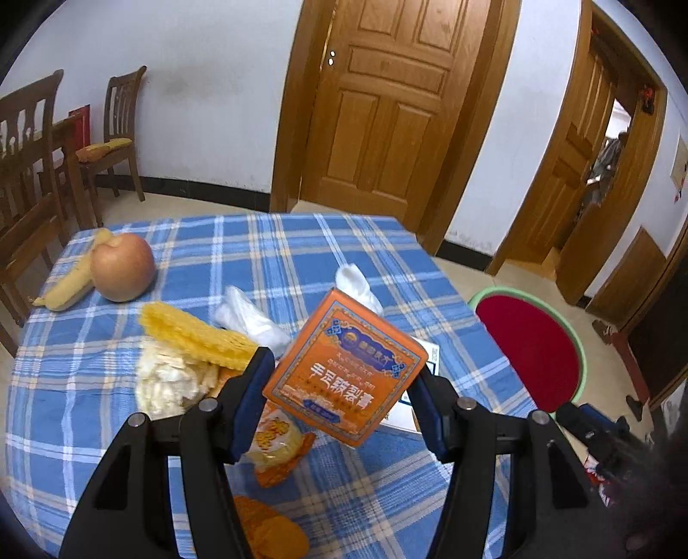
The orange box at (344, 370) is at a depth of 9.3 cm.
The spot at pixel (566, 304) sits 146.5 cm from the camera.
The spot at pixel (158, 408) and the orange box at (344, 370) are 12.2 cm apart.
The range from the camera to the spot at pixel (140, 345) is 18.0 cm.
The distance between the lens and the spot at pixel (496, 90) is 80.4 cm.
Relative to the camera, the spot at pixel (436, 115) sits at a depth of 113.8 cm.
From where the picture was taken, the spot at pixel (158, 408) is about 11.9 cm away.
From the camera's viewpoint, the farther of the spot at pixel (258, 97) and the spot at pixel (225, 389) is the spot at pixel (258, 97).
